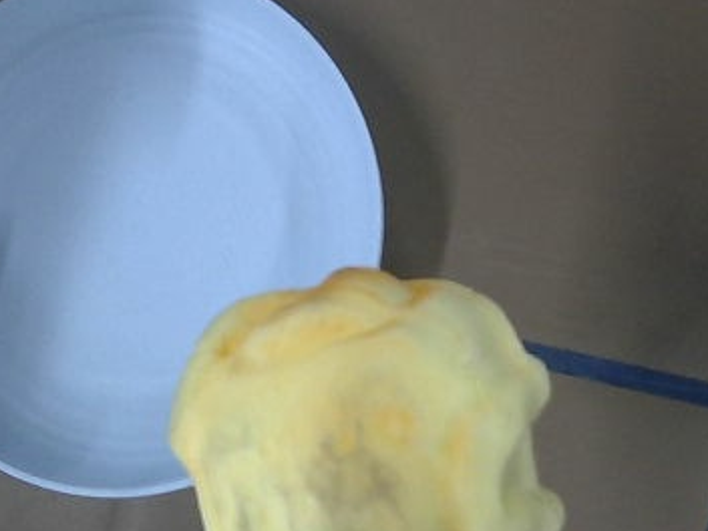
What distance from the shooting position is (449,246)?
15.17 inches

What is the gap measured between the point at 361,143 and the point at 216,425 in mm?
212

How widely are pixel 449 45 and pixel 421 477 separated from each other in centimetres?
26.2

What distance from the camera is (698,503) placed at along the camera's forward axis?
38.6 centimetres

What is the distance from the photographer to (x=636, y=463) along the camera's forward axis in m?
0.386

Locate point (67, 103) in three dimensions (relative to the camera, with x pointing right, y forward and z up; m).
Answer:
(-0.115, 0.379, 0.065)

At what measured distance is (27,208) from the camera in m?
0.383

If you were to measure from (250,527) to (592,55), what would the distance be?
27.8 cm

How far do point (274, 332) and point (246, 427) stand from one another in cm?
1.8

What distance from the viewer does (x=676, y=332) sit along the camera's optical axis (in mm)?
384

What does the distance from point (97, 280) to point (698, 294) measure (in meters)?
0.246

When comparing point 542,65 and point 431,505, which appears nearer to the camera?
point 431,505

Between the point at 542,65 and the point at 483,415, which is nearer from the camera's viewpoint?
the point at 483,415

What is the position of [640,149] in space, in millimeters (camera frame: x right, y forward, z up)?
(114, 382, 46)

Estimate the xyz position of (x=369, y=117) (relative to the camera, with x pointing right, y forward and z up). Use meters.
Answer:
(0.006, 0.385, 0.059)

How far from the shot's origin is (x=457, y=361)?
6.25 inches

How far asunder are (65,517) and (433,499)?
28.7 cm

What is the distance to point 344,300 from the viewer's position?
169 mm

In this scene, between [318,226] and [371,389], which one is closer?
[371,389]

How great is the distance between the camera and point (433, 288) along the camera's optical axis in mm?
170

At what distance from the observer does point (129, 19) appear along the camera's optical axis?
1.221 feet
